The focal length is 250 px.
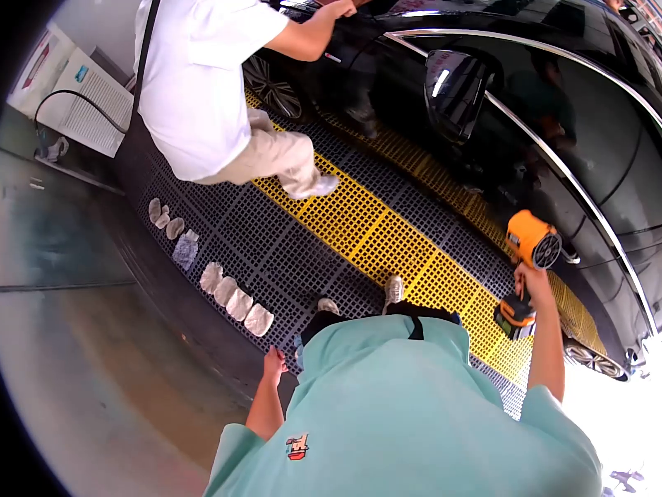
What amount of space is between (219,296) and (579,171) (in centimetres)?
224.4

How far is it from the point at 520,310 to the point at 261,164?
0.908 metres

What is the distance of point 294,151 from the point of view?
0.934 metres

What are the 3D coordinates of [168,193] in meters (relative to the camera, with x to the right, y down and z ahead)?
(-1.281, -0.408, 1.649)

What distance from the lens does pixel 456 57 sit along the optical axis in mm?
561

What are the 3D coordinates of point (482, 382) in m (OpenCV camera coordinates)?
(0.232, 0.219, 0.310)

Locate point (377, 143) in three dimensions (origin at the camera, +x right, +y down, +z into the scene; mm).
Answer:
(265, -627, 1415)

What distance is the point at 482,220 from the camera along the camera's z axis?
1310 millimetres

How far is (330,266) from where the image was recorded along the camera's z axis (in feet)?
5.005

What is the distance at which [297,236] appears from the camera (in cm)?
154.3

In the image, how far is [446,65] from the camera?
1.818 ft

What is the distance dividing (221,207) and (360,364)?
1.543 m

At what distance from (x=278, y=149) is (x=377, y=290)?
3.344ft

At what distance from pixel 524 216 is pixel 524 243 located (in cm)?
6.7

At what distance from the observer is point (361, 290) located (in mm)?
1517

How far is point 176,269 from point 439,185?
6.279ft

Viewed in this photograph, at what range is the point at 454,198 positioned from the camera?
4.507ft

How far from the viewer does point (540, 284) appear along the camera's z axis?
395 millimetres
